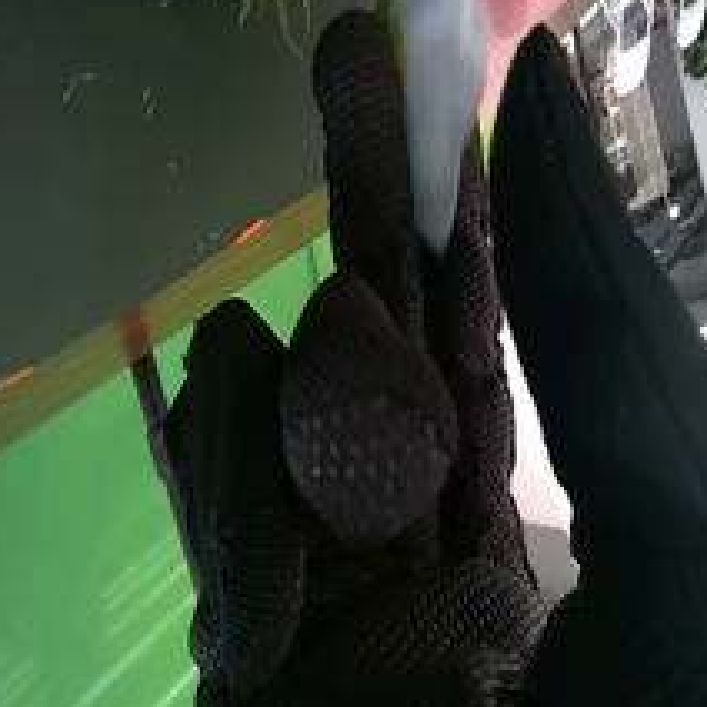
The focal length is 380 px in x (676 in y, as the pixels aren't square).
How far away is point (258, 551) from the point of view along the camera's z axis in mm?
70

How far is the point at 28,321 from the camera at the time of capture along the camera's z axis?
0.18 metres

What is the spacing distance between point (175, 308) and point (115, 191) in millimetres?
176

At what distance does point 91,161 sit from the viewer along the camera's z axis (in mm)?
132

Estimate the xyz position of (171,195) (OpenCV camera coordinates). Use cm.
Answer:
(-8.7, -4.3, 18.1)

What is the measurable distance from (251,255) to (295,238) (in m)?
0.07

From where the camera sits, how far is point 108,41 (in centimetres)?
10.3

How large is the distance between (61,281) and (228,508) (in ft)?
0.52

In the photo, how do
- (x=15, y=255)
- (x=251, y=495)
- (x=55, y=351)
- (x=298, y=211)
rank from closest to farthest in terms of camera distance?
(x=251, y=495) → (x=15, y=255) → (x=55, y=351) → (x=298, y=211)

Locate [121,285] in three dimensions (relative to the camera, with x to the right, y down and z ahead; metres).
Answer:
(-0.136, -0.023, 0.220)

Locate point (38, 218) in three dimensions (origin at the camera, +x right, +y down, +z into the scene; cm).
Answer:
(-11.5, -2.8, 13.7)

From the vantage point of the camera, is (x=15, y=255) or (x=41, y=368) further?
(x=41, y=368)

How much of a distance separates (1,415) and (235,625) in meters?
0.28

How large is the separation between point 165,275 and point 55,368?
8.0 centimetres

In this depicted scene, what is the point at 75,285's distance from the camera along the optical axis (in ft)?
0.61

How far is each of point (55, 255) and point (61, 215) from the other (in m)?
0.02

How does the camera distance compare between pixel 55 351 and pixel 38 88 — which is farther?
pixel 55 351

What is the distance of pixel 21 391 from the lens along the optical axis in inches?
9.68

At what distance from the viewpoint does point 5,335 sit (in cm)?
18.1

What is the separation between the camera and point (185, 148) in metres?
0.16

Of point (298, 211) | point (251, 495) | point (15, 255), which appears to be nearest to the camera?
point (251, 495)

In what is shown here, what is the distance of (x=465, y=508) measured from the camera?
9.9 centimetres

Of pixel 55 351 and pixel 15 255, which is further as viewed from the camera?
pixel 55 351
